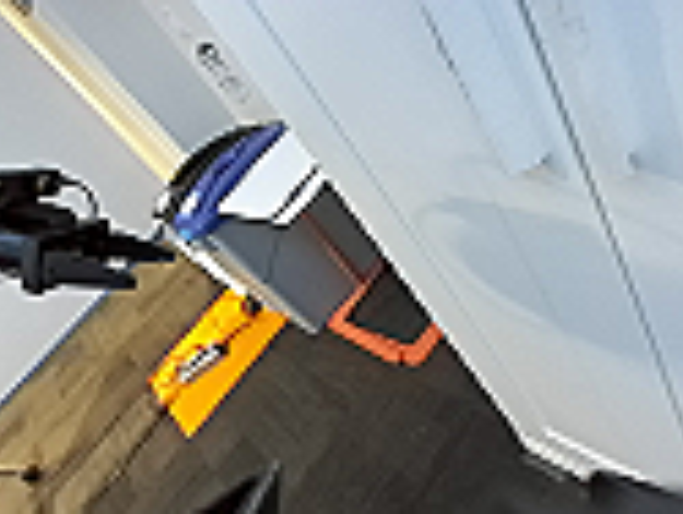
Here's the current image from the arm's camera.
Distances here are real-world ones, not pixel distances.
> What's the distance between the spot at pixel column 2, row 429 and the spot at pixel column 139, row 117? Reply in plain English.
It's about 2.22 meters.
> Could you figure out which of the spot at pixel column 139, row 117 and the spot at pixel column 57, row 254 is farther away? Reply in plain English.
The spot at pixel column 139, row 117 is further away.
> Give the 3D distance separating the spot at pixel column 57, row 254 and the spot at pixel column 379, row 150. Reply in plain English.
They're about 0.34 meters apart.
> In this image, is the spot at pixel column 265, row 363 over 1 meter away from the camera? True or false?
true
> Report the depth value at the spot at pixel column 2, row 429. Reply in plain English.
Roughly 2.92 meters from the viewpoint.
